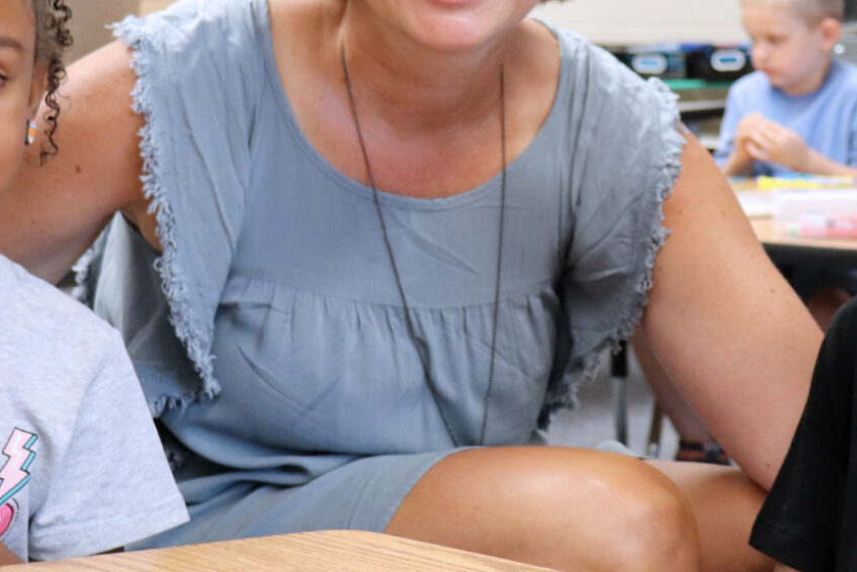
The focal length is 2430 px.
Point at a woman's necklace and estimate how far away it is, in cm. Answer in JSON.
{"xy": [391, 245], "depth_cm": 164.0}
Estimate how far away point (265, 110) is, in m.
1.648
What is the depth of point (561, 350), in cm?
171.2
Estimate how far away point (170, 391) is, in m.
1.643
